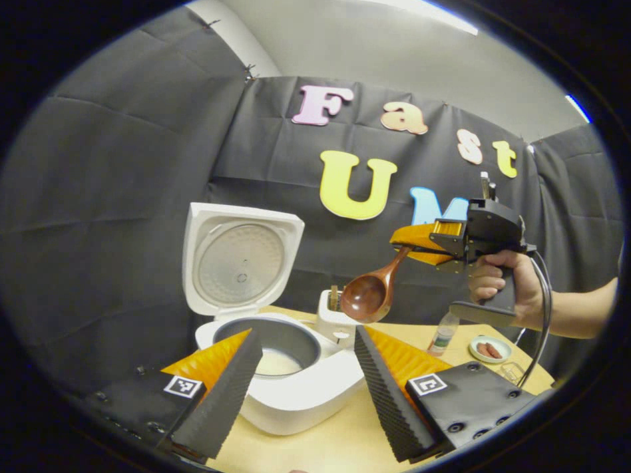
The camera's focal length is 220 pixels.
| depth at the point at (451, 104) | 0.839 meters |
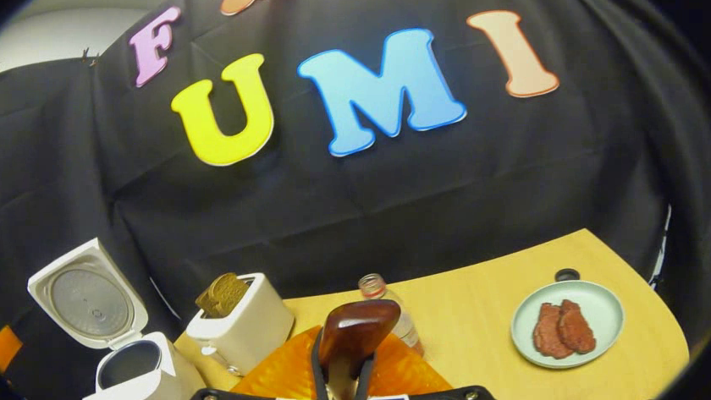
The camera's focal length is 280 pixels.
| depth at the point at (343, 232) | 0.686 meters |
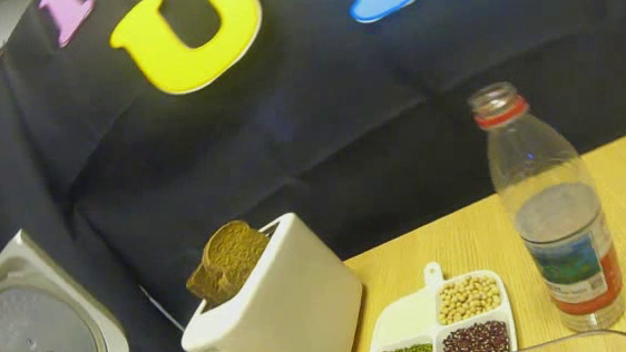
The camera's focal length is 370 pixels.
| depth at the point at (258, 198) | 0.670 meters |
